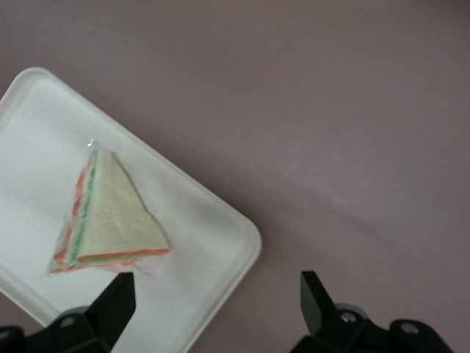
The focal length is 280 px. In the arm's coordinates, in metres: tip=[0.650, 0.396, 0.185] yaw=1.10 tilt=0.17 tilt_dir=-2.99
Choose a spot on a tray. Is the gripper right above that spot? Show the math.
Tray: at (49, 123)
Spot straight below the gripper: (246, 221)
Offset right in the image ≈ -0.255 m
Offset up in the image ≈ 0.131 m
Image right, in the arm's axes = (cos(yaw), sin(yaw)) = (cos(1.10), sin(1.10)) = (0.454, 0.891)
Image up, in the arm's axes = (-sin(yaw), cos(yaw)) = (-0.891, 0.454)
Move = offset right × image right + offset up × image up = -0.255 × (0.454, 0.891) + 0.131 × (-0.891, 0.454) = (-0.232, -0.168) m
Goal = tip + move = (0.650, 0.396) + (-0.232, -0.168) = (0.418, 0.228) m
Distance to move = √((-0.232)² + (-0.168)²) = 0.286 m
Lined up (within 0.02 m)? 0.286 ≥ 0.02, so no
